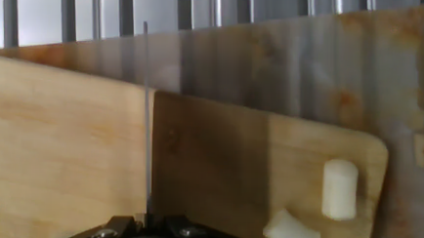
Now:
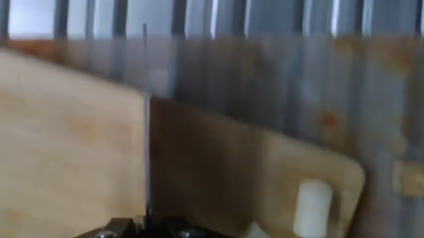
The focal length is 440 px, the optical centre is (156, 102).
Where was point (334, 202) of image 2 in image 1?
[360, 180]
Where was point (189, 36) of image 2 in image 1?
[195, 30]
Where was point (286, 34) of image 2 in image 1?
[293, 20]
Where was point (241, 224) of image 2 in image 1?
[268, 213]
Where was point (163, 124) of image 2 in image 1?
[180, 119]
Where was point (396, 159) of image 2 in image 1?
[417, 133]
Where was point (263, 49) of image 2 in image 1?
[271, 36]
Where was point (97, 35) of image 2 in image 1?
[104, 38]
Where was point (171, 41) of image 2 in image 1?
[178, 37]
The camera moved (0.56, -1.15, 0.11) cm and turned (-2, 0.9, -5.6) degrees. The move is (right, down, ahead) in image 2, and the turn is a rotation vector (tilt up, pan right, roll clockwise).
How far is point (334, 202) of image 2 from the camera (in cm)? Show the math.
Same point in image 1: (360, 180)
Lens distortion: small
With the camera's turn undone = (360, 180) rotated by (2, -0.9, 5.6) degrees = (343, 183)
Parallax in y = 183 - 202 = -19 px
Pixels from centre = 183 - 102 = 81 px
Depth = (focal length * move down - pixels from centre * move ahead) / parallax = (440 * (-1.15) - 81 * 0.11) / (-19) = (-506 - 8.91) / (-19) = -514.91 / (-19) = 27.1 cm
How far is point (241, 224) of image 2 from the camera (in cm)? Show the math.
Same point in image 1: (268, 213)
Lens distortion: small
With the camera's turn undone = (268, 213) rotated by (2, -0.9, 5.6) degrees = (249, 206)
Parallax in y = 206 - 224 = -18 px
Pixels from centre = 206 - 102 = 104 px
Depth = (focal length * move down - pixels from centre * move ahead) / parallax = (440 * (-1.15) - 104 * 0.11) / (-18) = (-506 - 11.44) / (-18) = -517.44 / (-18) = 28.7 cm
